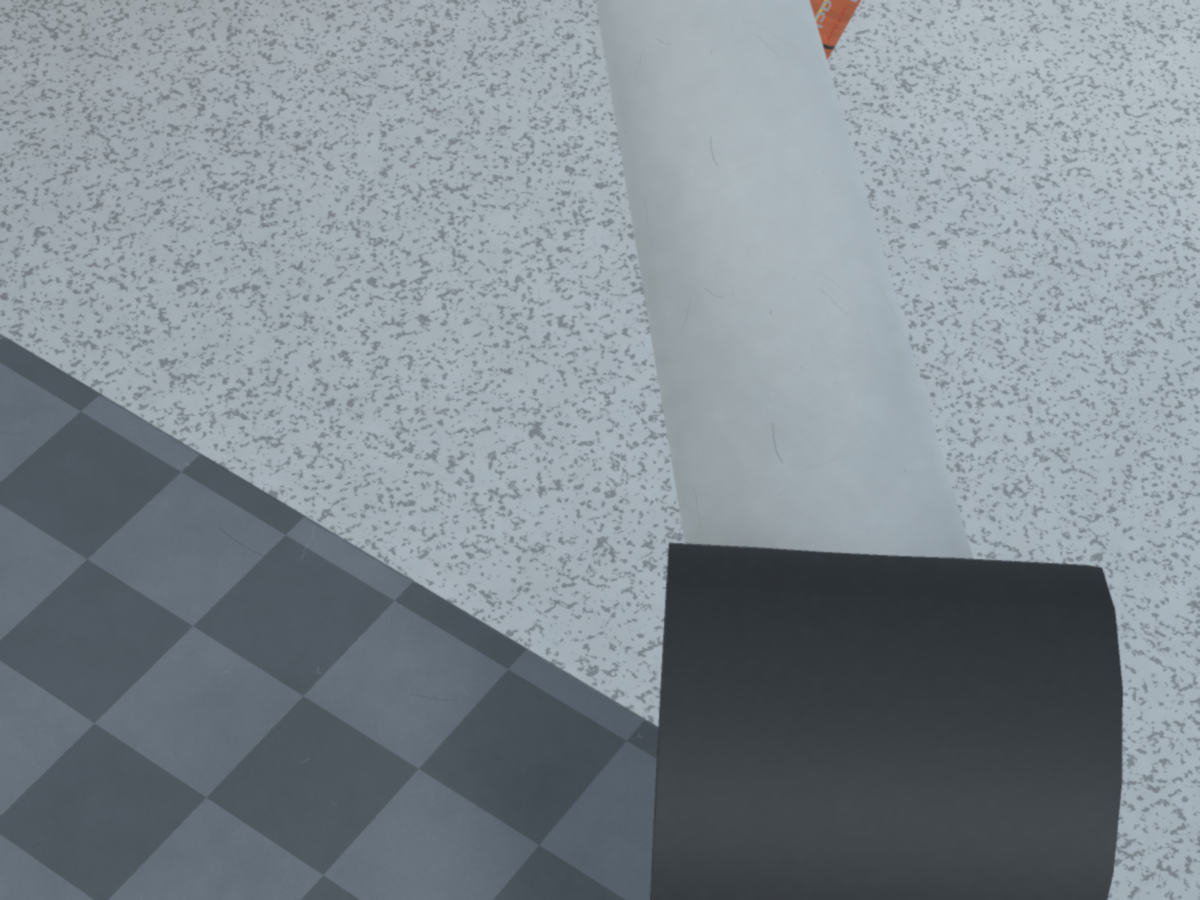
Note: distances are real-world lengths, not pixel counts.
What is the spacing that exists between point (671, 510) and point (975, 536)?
18.9 centimetres

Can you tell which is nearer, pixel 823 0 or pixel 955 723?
pixel 955 723

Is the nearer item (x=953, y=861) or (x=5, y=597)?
(x=953, y=861)

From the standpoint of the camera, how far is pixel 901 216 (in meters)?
1.70

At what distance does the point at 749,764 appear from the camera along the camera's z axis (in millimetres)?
333

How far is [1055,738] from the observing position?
33.3 cm

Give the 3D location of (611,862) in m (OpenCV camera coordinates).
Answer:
(0.003, 0.110, 0.651)

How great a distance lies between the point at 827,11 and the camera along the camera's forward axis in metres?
0.77

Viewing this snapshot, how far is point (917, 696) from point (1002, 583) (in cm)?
2.5

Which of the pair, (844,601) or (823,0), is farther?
(823,0)

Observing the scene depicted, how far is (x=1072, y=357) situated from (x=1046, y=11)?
0.35 meters

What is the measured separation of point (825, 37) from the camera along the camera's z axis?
30.54 inches

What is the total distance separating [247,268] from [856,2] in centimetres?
93.4

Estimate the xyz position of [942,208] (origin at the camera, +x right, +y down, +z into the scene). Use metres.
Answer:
(0.239, -0.168, 1.705)

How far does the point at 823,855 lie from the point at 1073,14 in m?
1.59

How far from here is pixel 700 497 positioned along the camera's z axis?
38.9cm

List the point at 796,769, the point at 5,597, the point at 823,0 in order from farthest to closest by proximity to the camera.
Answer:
the point at 823,0 > the point at 5,597 > the point at 796,769

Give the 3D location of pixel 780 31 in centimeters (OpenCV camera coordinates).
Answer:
(3.5, -8.2, 47.7)

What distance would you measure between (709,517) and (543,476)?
3.810 feet

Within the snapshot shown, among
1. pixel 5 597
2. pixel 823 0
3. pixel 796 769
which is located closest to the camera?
pixel 796 769

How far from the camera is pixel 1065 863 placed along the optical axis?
0.33m

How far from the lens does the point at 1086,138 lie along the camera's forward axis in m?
1.75

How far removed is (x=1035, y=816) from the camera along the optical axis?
0.33 m
